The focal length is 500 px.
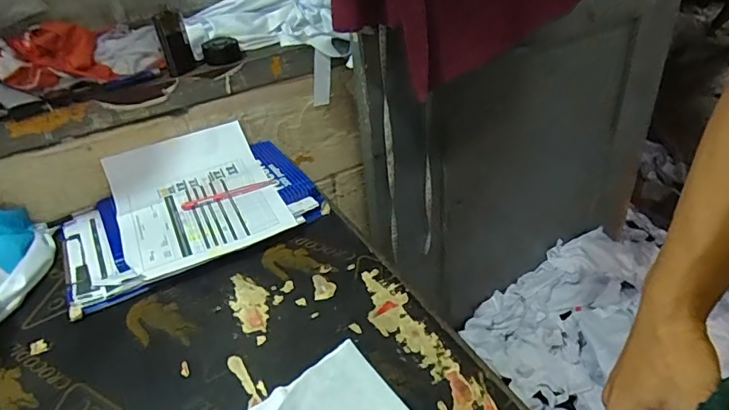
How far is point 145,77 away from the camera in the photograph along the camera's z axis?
0.721 m

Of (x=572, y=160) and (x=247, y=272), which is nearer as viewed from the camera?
(x=247, y=272)

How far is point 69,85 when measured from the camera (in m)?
0.720

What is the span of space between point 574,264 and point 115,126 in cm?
113.0

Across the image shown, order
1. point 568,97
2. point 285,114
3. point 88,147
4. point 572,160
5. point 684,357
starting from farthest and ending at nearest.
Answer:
point 572,160
point 568,97
point 285,114
point 88,147
point 684,357

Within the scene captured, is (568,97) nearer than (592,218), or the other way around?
(568,97)

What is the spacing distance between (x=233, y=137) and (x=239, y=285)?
1.021 ft

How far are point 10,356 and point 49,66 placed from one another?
389 millimetres

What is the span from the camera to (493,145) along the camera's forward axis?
1.062 meters

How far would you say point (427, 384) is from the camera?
1.540 feet

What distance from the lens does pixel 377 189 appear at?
3.203 feet

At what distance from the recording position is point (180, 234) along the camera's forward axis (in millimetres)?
660

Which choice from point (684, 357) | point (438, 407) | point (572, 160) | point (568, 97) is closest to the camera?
point (684, 357)

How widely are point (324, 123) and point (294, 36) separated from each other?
0.166 metres

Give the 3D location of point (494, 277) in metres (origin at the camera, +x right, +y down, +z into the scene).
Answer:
(0.336, 0.188, 1.289)

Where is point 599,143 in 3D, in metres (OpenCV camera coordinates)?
(0.586, -0.155, 1.245)

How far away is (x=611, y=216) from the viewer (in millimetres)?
1402

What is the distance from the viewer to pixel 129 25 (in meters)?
0.728

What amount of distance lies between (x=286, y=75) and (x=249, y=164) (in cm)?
16.5

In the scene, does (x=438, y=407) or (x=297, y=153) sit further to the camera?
(x=297, y=153)

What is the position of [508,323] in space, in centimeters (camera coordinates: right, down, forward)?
(36.7, 30.2, 127.0)

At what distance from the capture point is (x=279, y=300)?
0.582m

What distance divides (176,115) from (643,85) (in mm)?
1069
